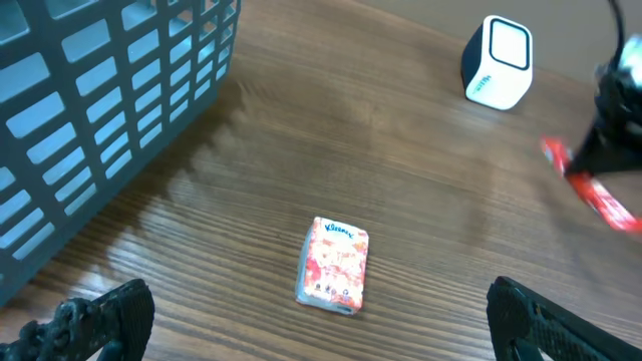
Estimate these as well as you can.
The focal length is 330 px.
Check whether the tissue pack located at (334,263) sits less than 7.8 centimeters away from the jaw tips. no
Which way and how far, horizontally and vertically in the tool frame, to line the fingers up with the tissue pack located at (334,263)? right: 1.1 centimeters / down: 11.0 centimeters
